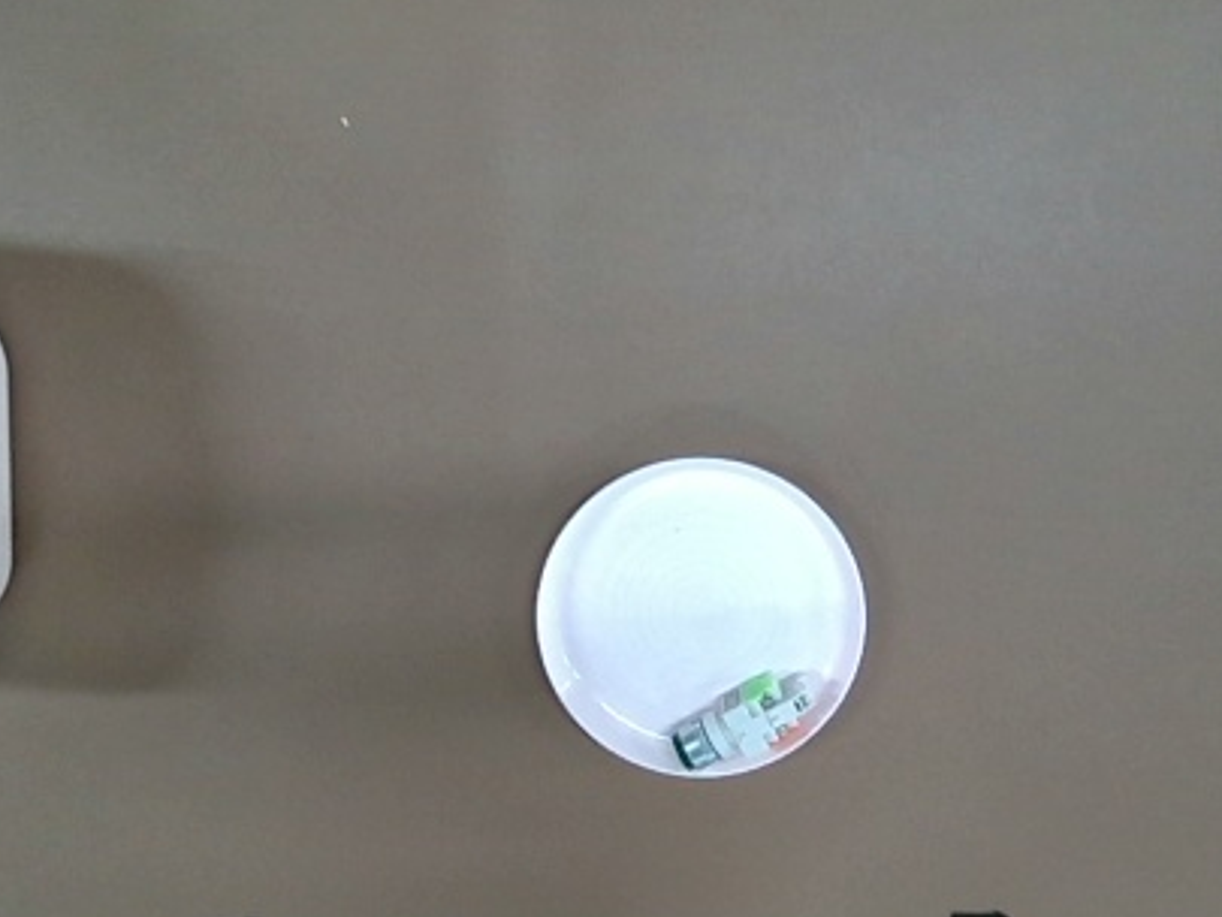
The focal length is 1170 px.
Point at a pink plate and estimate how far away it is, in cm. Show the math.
Position in the image: (677, 583)
Edges: (535, 618), (867, 618)
Size in the image = 867 - 535 = 332 px
True size: about 18.7 cm
Distance = focal length * true size / size in the image = 1170 * 18.7 / 332 = 65.9 cm
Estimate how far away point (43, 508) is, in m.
0.67
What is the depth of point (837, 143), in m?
0.63
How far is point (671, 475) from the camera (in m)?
0.65
